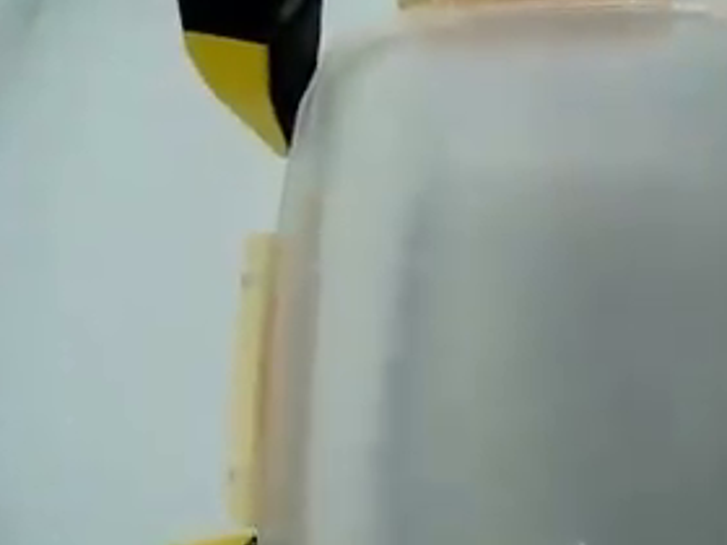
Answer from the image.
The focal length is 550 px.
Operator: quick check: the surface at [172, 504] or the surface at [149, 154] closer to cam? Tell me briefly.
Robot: The closer one is the surface at [172, 504].
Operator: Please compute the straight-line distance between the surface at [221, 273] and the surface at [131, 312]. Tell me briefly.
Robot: Estimated: 65 mm.
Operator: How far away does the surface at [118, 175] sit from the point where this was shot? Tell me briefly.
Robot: Roughly 288 mm from the viewpoint.
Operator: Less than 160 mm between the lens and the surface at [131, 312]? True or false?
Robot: False
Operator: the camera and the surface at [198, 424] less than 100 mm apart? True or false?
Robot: False
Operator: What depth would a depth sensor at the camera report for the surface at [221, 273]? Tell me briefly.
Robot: Roughly 228 mm from the viewpoint.
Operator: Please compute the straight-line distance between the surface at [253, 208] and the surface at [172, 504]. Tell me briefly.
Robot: 131 mm
